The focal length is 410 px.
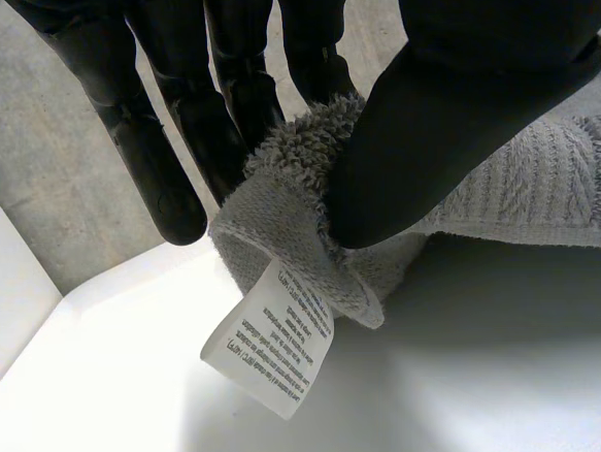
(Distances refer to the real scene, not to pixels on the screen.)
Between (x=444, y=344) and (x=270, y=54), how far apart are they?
51.9 cm

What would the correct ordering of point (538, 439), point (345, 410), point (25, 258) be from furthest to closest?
point (25, 258) → point (345, 410) → point (538, 439)

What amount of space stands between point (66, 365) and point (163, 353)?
0.390 ft

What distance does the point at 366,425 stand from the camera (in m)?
0.149

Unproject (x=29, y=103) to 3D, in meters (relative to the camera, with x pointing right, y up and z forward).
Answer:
(-0.351, 0.158, 0.519)

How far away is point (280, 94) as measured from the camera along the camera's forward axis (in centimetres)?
59.9

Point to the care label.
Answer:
[270,353]

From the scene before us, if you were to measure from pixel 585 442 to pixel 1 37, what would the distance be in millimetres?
659

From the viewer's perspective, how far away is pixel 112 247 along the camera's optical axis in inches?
23.07

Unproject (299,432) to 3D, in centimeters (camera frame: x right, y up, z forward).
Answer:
(0.0, -8.3, 16.0)

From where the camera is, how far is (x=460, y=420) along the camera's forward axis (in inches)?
5.29

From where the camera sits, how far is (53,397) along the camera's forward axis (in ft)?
0.949

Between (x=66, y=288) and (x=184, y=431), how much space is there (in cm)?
48.1

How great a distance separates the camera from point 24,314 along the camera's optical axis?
461 mm

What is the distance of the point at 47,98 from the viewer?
0.523 metres

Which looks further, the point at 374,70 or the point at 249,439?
the point at 374,70

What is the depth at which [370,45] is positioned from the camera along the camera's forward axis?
0.618 meters

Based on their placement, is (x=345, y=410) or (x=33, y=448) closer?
(x=345, y=410)
